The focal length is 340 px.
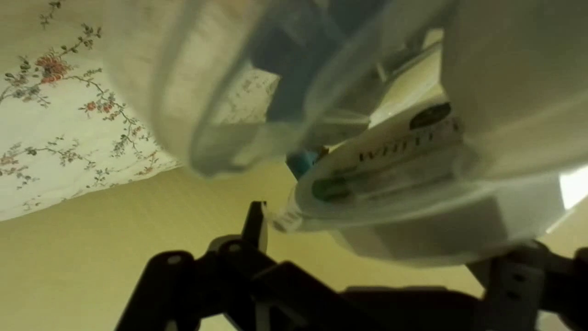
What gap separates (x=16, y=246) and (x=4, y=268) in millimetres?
51

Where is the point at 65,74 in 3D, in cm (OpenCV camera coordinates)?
(-27.7, -11.3, 40.4)

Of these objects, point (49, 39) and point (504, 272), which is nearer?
point (504, 272)

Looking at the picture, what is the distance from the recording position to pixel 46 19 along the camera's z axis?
333 millimetres

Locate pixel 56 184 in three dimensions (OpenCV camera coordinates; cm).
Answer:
(-39.2, 2.6, 55.1)

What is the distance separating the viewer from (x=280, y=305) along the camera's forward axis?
0.284ft

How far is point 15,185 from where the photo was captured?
48.2 cm

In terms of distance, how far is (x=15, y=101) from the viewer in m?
0.379

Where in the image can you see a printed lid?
(395,158)

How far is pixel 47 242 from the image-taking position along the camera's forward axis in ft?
2.803

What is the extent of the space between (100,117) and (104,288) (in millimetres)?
596

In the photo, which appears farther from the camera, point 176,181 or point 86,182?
point 176,181

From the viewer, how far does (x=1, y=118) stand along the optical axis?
382 mm

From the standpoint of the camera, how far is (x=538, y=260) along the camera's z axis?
107mm

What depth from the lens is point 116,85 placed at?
458mm

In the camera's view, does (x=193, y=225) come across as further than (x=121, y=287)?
Yes

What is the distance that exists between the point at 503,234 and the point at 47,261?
1024mm

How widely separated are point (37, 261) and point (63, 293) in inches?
3.90
